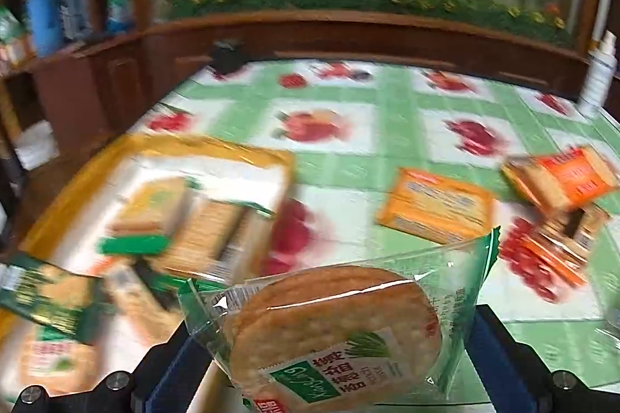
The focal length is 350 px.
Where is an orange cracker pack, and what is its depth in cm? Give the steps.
Position in the image: (433, 207)
Endpoints: (388, 194), (492, 223)
Apparent size = √((492 − 388)² + (223 − 194)²) = 108 px
Actual size ≈ 9.1 cm
Distance = focal length × actual size / apparent size = 350 × 9.1 / 108 = 29.5 cm
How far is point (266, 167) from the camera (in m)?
0.303
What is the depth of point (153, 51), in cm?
114.2
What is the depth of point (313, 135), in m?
0.390
